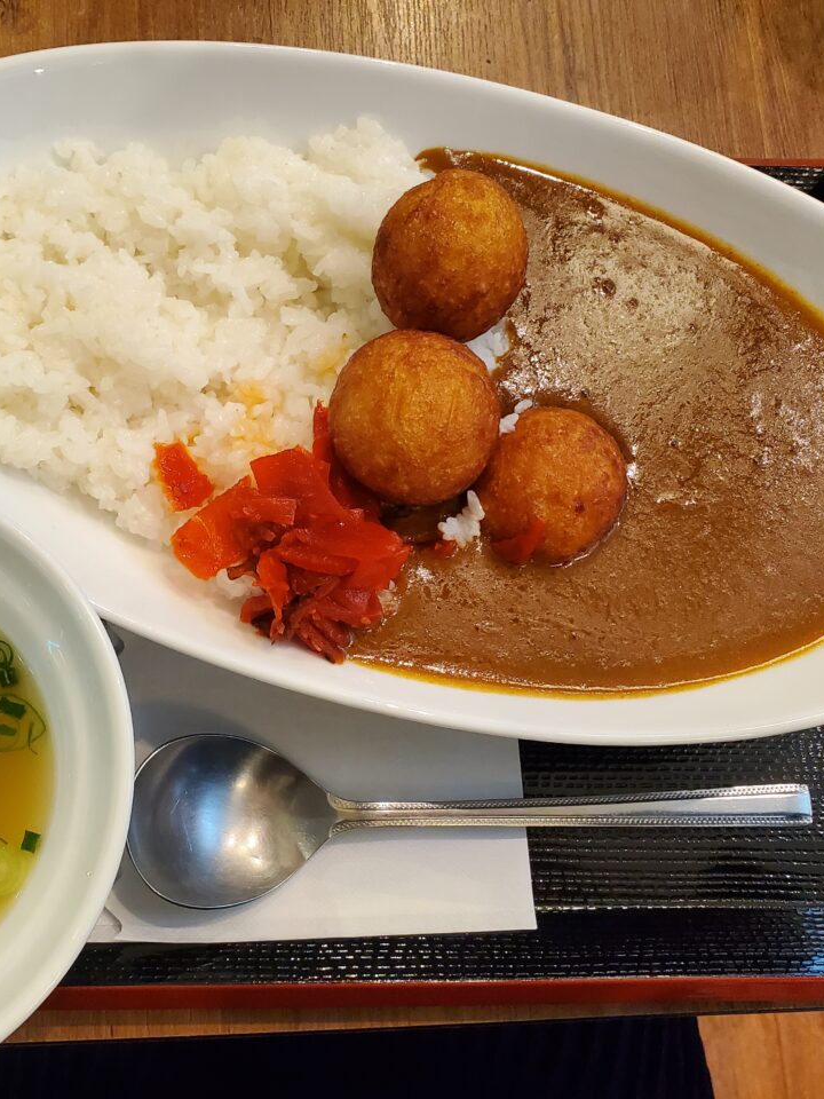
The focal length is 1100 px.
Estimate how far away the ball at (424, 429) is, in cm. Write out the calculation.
Opposite edges: (414, 330), (414, 506)
Real span parallel to the image plane ≈ 4.4 cm
Apparent span = 506 − 330 = 176 px
Distance = focal length × real span ÷ apparent span = 1100 × 4.4 ÷ 176 = 27.5 cm
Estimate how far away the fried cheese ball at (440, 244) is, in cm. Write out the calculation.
Opposite edges: (455, 168), (456, 341)
Real span parallel to the image plane ≈ 4.6 cm
Apparent span = √((456 − 455)² + (341 − 168)²) = 173 px
Distance = focal length × real span ÷ apparent span = 1100 × 4.6 ÷ 173 = 29.2 cm
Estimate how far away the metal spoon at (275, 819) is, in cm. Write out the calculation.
Opposite edges: (130, 823), (813, 823)
Real span parallel to the image plane ≈ 17.9 cm
Apparent span = 813 − 130 = 683 px
Distance = focal length × real span ÷ apparent span = 1100 × 17.9 ÷ 683 = 28.8 cm
